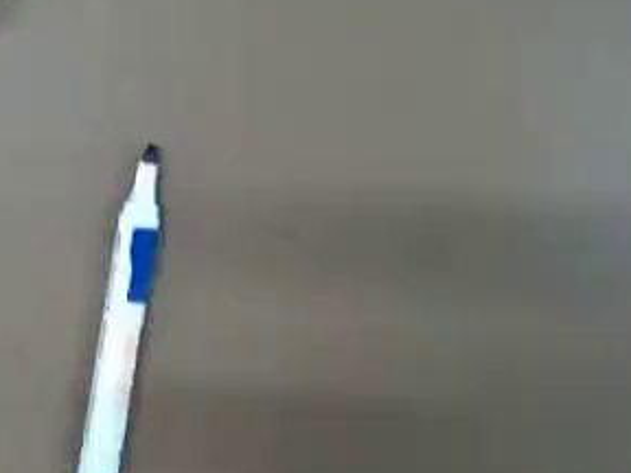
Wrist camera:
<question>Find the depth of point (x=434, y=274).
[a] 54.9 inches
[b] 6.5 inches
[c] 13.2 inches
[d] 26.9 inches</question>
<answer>c</answer>
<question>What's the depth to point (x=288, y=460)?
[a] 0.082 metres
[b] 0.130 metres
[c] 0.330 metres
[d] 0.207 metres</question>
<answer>c</answer>
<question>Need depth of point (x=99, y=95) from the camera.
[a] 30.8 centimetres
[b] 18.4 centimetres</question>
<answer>a</answer>
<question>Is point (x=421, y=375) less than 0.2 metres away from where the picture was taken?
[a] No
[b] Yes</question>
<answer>a</answer>
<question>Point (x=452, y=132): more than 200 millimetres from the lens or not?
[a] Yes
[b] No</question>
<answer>a</answer>
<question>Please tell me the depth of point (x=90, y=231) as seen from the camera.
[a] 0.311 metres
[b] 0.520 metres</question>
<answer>a</answer>
